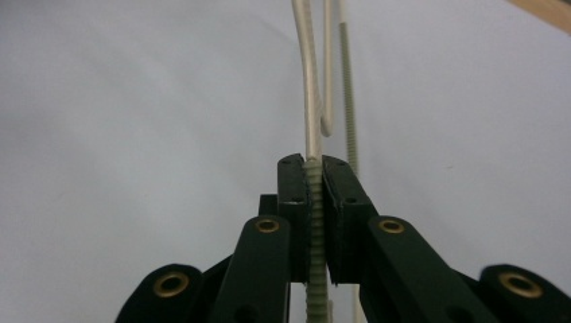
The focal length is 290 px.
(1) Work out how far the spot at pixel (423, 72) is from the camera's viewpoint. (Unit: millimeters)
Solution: 252
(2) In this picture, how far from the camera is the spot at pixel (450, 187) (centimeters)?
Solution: 20
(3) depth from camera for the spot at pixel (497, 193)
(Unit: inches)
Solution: 8
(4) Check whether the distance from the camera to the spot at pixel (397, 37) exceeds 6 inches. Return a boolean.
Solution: true
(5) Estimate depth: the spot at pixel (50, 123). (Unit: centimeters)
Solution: 21
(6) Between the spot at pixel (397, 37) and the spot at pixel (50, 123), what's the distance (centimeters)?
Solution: 29
